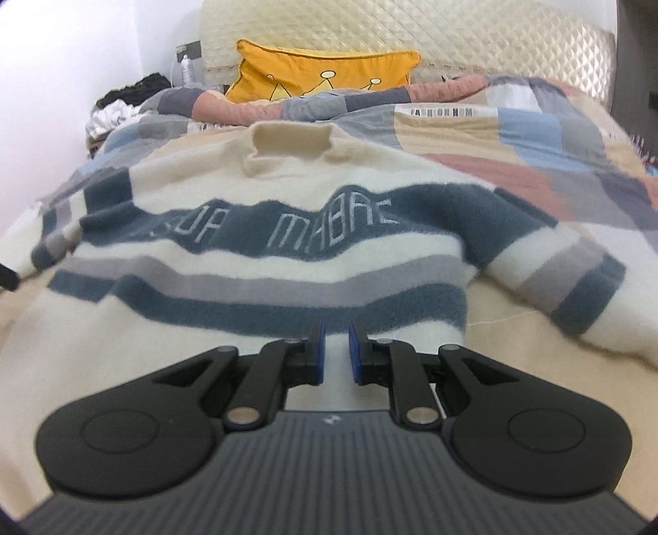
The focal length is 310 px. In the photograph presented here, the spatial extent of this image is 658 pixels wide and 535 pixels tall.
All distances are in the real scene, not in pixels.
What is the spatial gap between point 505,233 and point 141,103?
143.9 centimetres

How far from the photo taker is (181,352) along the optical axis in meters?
0.183

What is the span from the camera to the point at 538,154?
0.515 metres

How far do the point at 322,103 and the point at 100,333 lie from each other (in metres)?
0.704

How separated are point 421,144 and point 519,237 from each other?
382 millimetres

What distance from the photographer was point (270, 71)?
0.887 meters

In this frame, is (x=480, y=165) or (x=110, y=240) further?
(x=480, y=165)

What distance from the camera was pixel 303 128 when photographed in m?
0.433

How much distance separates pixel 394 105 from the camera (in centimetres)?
65.9

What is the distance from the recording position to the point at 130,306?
0.678 ft

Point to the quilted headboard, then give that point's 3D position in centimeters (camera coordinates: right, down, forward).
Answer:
[472,37], at (51.2, -80.6, 83.6)

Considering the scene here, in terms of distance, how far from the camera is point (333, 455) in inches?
1.81

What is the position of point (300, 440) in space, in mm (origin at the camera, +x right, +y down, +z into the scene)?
(-6, 35, 50)

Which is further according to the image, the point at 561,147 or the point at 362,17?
the point at 362,17

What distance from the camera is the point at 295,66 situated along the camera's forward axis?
0.899m

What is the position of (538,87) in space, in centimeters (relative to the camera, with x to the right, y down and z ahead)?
(62.6, -51.4, 67.7)

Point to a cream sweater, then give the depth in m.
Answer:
(263, 296), 0.225 m

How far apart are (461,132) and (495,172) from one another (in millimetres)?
211

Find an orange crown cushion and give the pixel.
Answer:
[324,74]

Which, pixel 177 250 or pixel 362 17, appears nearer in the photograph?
pixel 177 250
